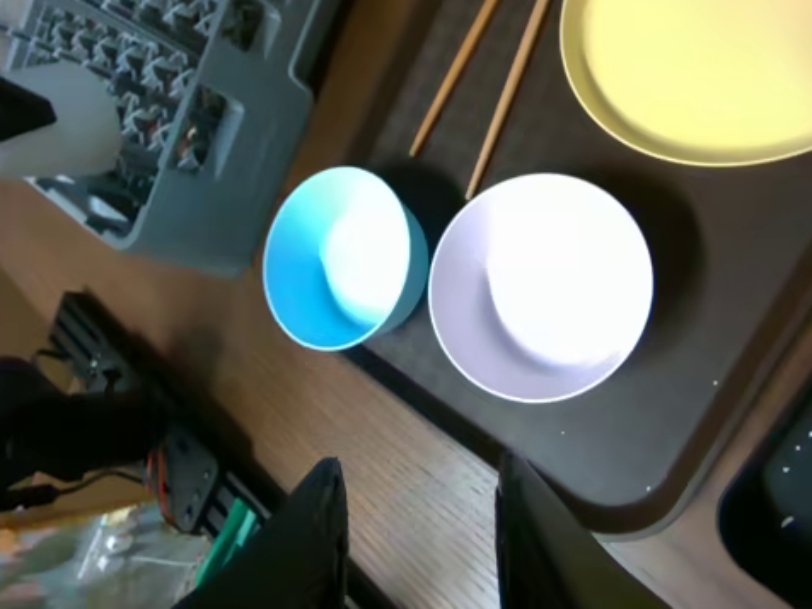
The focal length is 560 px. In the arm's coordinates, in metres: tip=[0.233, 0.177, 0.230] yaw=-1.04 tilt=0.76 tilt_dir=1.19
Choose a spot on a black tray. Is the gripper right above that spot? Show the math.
Black tray: at (811, 487)
Where the gripper would land: (635, 420)
Offset right in the picture ≈ 0.076 m
Offset up in the picture ≈ -0.028 m
Picture right, in the arm's axes = (cos(yaw), sin(yaw)) = (cos(-1.04), sin(-1.04)) = (0.506, -0.862)
Picture up, in the arm's axes = (-sin(yaw), cos(yaw)) = (0.862, 0.506)
Move = offset right × picture right + offset up × picture up = 0.076 × (0.506, -0.862) + (-0.028) × (0.862, 0.506) = (0.014, -0.080) m
Goal = tip + move = (0.233, 0.177) + (0.014, -0.080) = (0.247, 0.097) m
Length of the move = √(0.014² + (-0.080)²) = 0.081 m
Lined up (within 0.02 m)? 0.081 ≥ 0.02, so no
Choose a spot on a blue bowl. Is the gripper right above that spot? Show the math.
Blue bowl: at (343, 253)
Where the gripper would land: (635, 420)
Offset right in the picture ≈ -0.195 m
Offset up in the picture ≈ 0.113 m
Picture right, in the arm's axes = (cos(yaw), sin(yaw)) = (cos(-1.04), sin(-1.04)) = (0.506, -0.862)
Picture up, in the arm's axes = (-sin(yaw), cos(yaw)) = (0.862, 0.506)
Move = offset right × picture right + offset up × picture up = -0.195 × (0.506, -0.862) + 0.113 × (0.862, 0.506) = (-0.001, 0.225) m
Goal = tip + move = (0.233, 0.177) + (-0.001, 0.225) = (0.232, 0.402) m
Length of the move = √((-0.001)² + 0.225²) = 0.225 m
Lined up (within 0.02 m)? 0.225 ≥ 0.02, so no
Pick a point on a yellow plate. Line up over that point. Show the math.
Yellow plate: at (724, 79)
Where the gripper would land: (635, 420)
Offset right in the picture ≈ 0.055 m
Offset up in the picture ≈ 0.178 m
Picture right, in the arm's axes = (cos(yaw), sin(yaw)) = (cos(-1.04), sin(-1.04)) = (0.506, -0.862)
Picture up, in the arm's axes = (-sin(yaw), cos(yaw)) = (0.862, 0.506)
Move = offset right × picture right + offset up × picture up = 0.055 × (0.506, -0.862) + 0.178 × (0.862, 0.506) = (0.181, 0.043) m
Goal = tip + move = (0.233, 0.177) + (0.181, 0.043) = (0.414, 0.220) m
Length of the move = √(0.181² + 0.043²) = 0.186 m
Lined up to begin with (within 0.02 m)? 0.186 ≥ 0.02, so no
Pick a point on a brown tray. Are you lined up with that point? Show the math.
Brown tray: at (749, 227)
Where the gripper would land: (635, 420)
Offset right in the picture ≈ 0.060 m
Offset up in the picture ≈ 0.097 m
Picture right, in the arm's axes = (cos(yaw), sin(yaw)) = (cos(-1.04), sin(-1.04)) = (0.506, -0.862)
Picture up, in the arm's axes = (-sin(yaw), cos(yaw)) = (0.862, 0.506)
Move = offset right × picture right + offset up × picture up = 0.060 × (0.506, -0.862) + 0.097 × (0.862, 0.506) = (0.114, -0.003) m
Goal = tip + move = (0.233, 0.177) + (0.114, -0.003) = (0.347, 0.174) m
Length of the move = √(0.114² + (-0.003)²) = 0.114 m
Lined up (within 0.02 m)? 0.114 ≥ 0.02, so no
